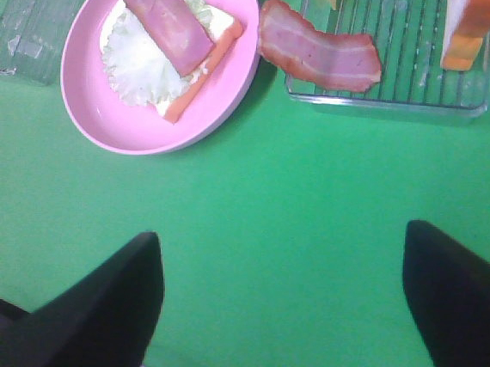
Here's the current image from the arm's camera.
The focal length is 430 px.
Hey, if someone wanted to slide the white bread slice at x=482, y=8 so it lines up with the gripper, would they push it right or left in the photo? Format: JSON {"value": "left"}
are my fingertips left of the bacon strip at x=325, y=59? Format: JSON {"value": true}
